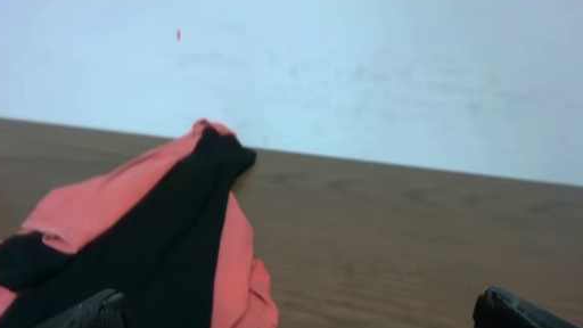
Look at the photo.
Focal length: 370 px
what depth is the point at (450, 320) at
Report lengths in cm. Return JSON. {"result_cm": 32.8}
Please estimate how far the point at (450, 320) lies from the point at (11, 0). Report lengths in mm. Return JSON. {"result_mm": 689}
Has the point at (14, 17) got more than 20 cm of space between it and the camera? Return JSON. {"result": true}
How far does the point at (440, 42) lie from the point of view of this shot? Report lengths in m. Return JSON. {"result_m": 0.535}
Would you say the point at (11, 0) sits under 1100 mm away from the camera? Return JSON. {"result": true}
